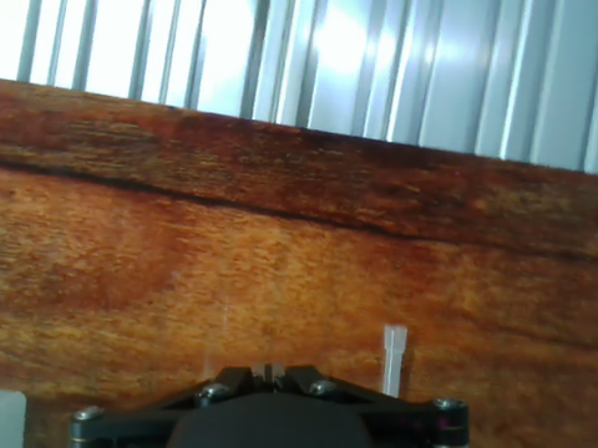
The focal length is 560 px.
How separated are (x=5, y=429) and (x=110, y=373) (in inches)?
2.86

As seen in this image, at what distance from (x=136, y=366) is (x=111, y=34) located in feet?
0.780

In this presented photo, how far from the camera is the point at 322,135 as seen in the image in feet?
1.312

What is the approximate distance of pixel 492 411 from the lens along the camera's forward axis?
1.335 ft

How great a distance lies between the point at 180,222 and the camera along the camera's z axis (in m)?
0.399

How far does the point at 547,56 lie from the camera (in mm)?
403

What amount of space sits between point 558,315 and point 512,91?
162mm

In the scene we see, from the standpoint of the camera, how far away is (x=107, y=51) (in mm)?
397

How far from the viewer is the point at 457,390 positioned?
40.6 centimetres

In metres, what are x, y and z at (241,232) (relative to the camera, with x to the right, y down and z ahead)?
(-0.041, 0.006, 0.400)

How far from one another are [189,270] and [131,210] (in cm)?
6.0

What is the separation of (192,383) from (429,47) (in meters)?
0.292

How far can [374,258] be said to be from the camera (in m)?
0.403

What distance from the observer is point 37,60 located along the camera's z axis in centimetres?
39.6

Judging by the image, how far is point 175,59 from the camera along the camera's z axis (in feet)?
1.306

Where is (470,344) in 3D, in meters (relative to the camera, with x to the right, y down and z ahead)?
(0.121, 0.085, 0.406)

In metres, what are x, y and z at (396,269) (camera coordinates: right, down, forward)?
(0.069, 0.032, 0.403)
